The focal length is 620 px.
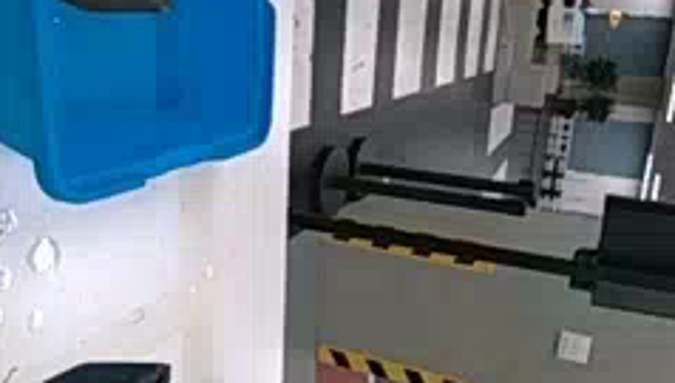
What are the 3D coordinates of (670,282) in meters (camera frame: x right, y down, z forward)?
(0.888, 0.243, 1.558)

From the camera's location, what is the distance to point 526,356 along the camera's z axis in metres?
2.550

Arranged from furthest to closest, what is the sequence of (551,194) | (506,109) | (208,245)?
(551,194) → (506,109) → (208,245)

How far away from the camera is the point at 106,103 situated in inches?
18.95

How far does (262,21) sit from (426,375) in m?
2.493

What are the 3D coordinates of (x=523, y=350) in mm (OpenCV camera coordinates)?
(790, 677, 2548)

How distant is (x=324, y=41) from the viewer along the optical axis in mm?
2547

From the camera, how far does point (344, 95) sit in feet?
9.265

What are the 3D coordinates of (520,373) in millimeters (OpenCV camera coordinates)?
(785, 780, 2572)

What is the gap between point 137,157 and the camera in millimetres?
420

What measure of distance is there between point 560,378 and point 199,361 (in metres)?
2.242

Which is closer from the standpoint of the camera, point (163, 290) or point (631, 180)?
point (163, 290)

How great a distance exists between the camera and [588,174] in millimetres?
11849

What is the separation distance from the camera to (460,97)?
202.42 inches

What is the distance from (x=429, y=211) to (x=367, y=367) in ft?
2.596

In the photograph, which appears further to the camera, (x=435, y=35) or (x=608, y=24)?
(x=608, y=24)

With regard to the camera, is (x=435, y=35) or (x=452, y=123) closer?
(x=435, y=35)

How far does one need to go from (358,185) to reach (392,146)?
0.986 meters

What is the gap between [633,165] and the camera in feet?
37.523

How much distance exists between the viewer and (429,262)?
8.668 ft

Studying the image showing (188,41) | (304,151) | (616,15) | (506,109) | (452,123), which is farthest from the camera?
(616,15)

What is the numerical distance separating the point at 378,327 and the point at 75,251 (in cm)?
244.1

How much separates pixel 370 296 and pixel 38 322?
240.6cm
